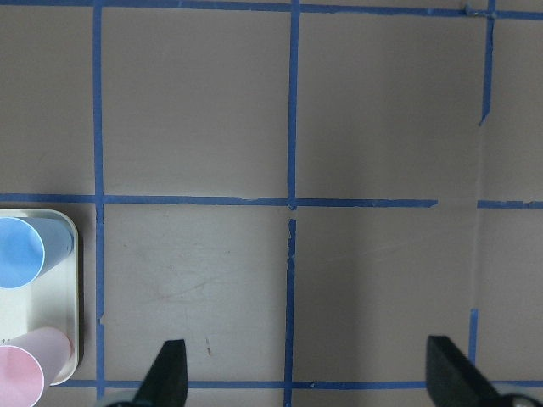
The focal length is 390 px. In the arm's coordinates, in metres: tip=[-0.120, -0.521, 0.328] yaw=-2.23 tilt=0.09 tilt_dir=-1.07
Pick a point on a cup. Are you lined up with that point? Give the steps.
Cup: at (29, 253)
Spot straight below the gripper: (276, 242)
Offset right in the picture ≈ -0.301 m
Offset up in the picture ≈ -0.004 m
Picture right, in the arm's axes = (cos(yaw), sin(yaw)) = (cos(-2.23), sin(-2.23)) = (-0.612, -0.790)
Picture up, in the arm's axes = (-sin(yaw), cos(yaw)) = (0.790, -0.612)
Move = offset right · picture right + offset up · picture up = -0.301 · (-0.612, -0.790) + (-0.004) · (0.790, -0.612) = (0.181, 0.240) m
New position = tip + move = (-0.120, -0.521) + (0.181, 0.240) = (0.061, -0.281) m
Length of the move = √(0.181² + 0.240²) = 0.301 m
Lined up (within 0.02 m)? 0.301 ≥ 0.02, so no
